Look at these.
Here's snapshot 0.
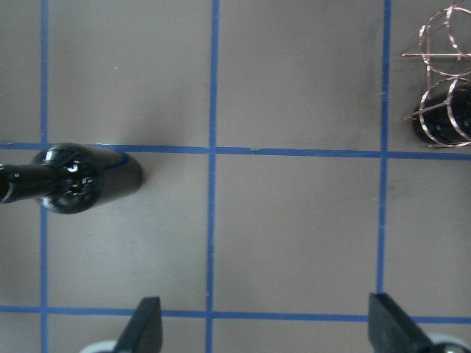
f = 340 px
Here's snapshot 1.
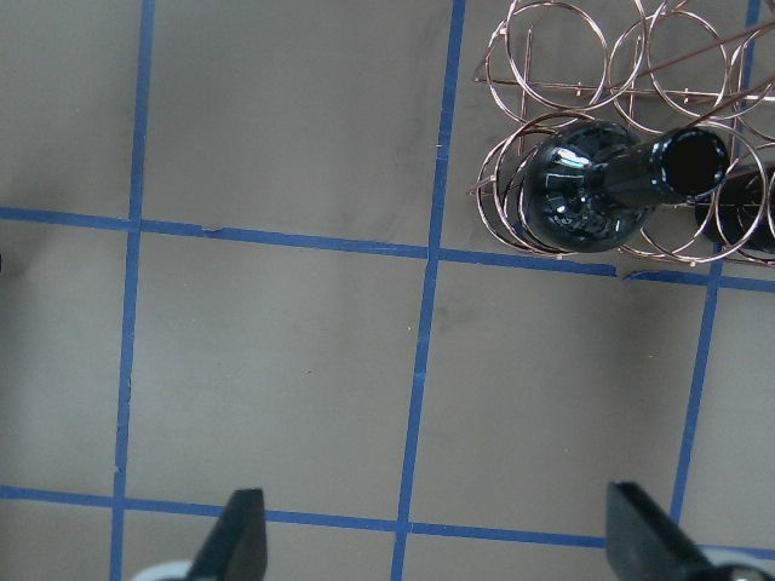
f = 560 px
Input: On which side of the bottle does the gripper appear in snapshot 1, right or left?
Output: left
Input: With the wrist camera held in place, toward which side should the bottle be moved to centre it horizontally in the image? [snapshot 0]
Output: right
